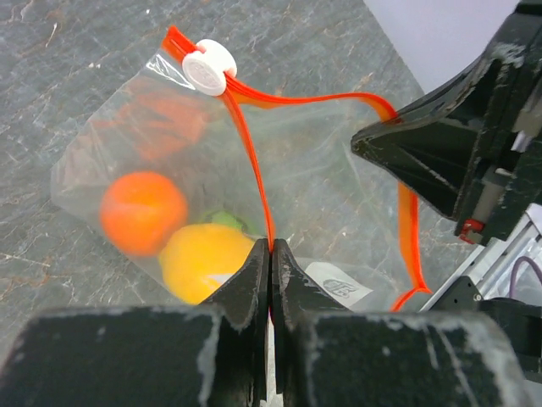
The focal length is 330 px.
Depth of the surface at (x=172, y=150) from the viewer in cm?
39.7

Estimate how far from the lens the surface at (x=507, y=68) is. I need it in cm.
10.7

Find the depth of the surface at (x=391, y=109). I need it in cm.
18.5

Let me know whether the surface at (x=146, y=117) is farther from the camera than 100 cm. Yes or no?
No

